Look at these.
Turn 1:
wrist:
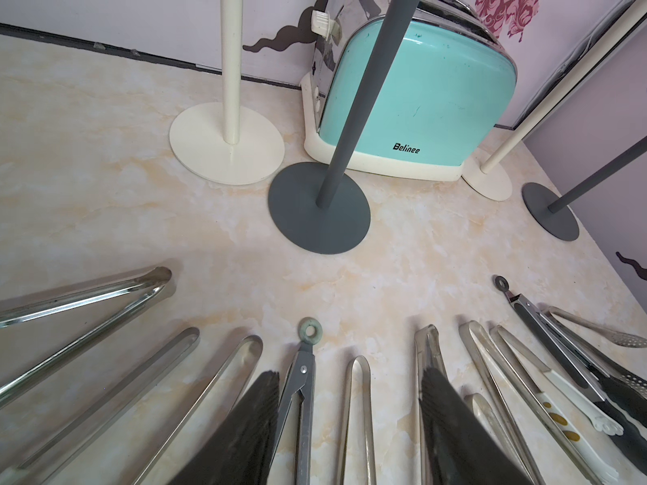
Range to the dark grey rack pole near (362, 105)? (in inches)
9.5 in.

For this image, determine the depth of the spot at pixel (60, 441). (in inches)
8.0 in.

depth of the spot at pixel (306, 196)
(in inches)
14.0 in.

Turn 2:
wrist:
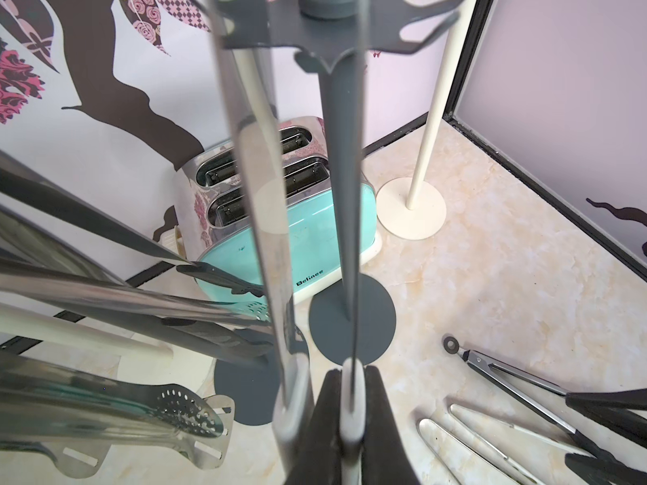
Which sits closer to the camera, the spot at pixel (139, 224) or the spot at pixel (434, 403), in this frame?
The spot at pixel (434, 403).

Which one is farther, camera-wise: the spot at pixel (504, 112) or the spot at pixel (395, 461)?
The spot at pixel (504, 112).

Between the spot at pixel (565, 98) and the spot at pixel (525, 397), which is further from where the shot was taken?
The spot at pixel (565, 98).

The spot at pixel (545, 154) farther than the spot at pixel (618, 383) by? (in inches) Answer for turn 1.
13.4 in.

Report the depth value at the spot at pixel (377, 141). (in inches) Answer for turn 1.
14.2 in.

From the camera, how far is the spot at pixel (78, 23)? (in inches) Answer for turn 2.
11.2 in.

